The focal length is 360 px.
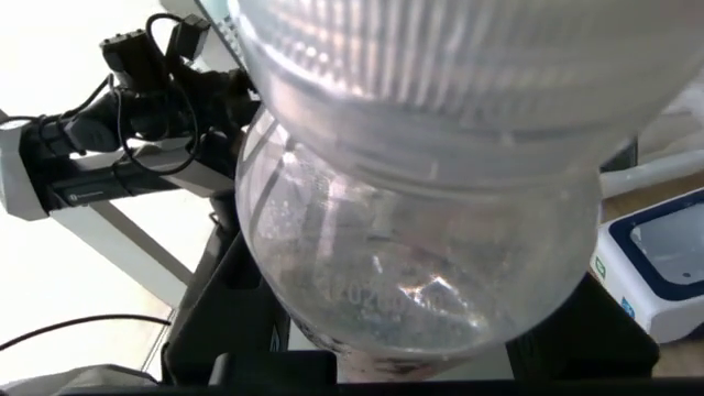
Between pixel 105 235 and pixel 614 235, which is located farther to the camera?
pixel 105 235

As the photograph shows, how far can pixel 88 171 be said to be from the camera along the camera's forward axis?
456 mm

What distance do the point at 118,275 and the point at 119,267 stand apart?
3.3cm

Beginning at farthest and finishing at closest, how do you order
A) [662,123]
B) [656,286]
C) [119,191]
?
[119,191] > [662,123] > [656,286]

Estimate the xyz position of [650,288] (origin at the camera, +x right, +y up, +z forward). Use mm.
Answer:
(227, -69, 271)

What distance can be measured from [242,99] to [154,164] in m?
0.13

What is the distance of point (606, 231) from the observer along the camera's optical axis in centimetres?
31.8

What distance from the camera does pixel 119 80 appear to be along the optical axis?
403 mm

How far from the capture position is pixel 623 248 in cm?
30.3

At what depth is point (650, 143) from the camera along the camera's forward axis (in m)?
0.38

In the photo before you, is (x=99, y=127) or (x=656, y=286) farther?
(x=99, y=127)

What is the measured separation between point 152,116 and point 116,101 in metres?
0.04

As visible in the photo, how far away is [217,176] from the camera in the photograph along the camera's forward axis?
45.6 cm

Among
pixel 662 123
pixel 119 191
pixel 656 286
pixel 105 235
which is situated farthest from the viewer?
pixel 105 235

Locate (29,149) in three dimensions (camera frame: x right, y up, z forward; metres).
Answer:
(-0.384, 0.057, 0.430)

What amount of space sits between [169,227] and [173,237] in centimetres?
4.5

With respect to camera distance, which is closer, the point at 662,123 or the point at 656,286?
the point at 656,286

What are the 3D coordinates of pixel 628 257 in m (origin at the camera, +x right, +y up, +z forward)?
(0.230, -0.050, 0.296)

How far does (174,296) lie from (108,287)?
24.1 centimetres

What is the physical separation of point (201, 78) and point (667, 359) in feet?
1.67

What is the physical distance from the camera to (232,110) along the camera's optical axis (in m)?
0.41

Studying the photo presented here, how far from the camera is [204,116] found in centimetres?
41.8

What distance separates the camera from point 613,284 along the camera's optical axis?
0.997 feet
